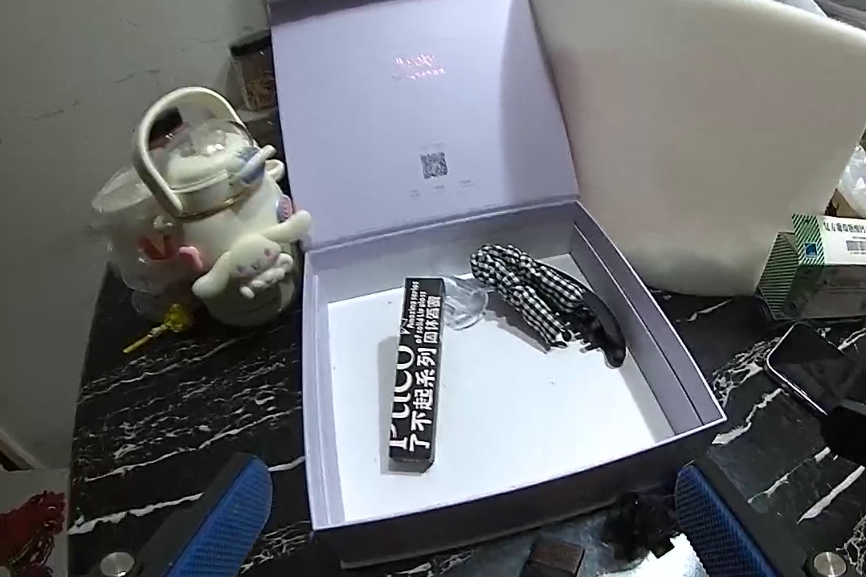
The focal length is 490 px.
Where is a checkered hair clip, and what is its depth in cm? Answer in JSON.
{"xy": [561, 311], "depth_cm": 35.9}
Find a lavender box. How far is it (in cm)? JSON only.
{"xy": [419, 108], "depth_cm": 36.2}
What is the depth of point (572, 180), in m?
0.385
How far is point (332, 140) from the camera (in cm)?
35.6
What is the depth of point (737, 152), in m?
0.299
